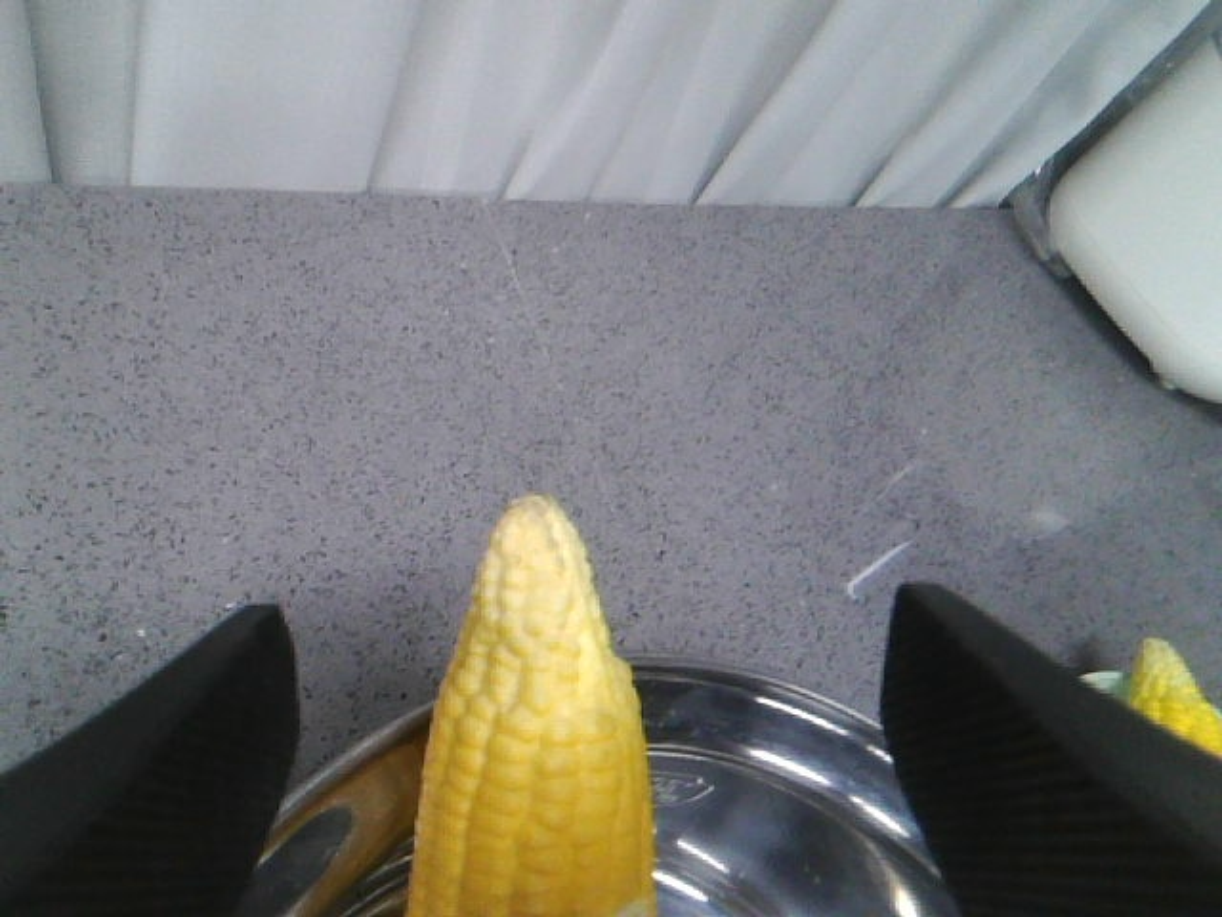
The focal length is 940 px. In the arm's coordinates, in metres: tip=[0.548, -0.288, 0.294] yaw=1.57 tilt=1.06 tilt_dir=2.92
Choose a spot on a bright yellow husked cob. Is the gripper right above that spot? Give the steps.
Bright yellow husked cob: pixel (537, 807)
Spot straight below the gripper: (487, 748)
Error right in the image ≈ 0.010 m
Error up in the image ≈ -0.007 m
Image right, in the arm's axes = (cos(yaw), sin(yaw)) = (cos(1.57), sin(1.57)) = (0.001, 1.000)
Image up, in the arm's axes = (-sin(yaw), cos(yaw)) = (-1.000, 0.001)
Move = error right * image right + error up * image up = 0.010 * (0.001, 1.000) + (-0.007) * (-1.000, 0.001) = (0.007, 0.010) m
New position = tip + move = (0.548, -0.288) + (0.007, 0.010) = (0.555, -0.278) m
Length of the move = sqrt(0.007^2 + 0.010^2) = 0.012 m
Lined up (within 0.02 m)? 0.012 < 0.02, so yes
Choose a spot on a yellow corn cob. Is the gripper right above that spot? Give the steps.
Yellow corn cob: pixel (1165, 692)
Spot straight below the gripper: (487, 748)
Error right in the image ≈ 0.330 m
Error up in the image ≈ 0.096 m
Image right, in the arm's axes = (cos(yaw), sin(yaw)) = (cos(1.57), sin(1.57)) = (0.001, 1.000)
Image up, in the arm's axes = (-sin(yaw), cos(yaw)) = (-1.000, 0.001)
Move = error right * image right + error up * image up = 0.330 * (0.001, 1.000) + 0.096 * (-1.000, 0.001) = (-0.096, 0.330) m
New position = tip + move = (0.548, -0.288) + (-0.096, 0.330) = (0.452, 0.042) m
Length of the move = sqrt((-0.096)^2 + 0.330^2) = 0.344 m
Lined up (within 0.02 m)? 0.344 >= 0.02, so no
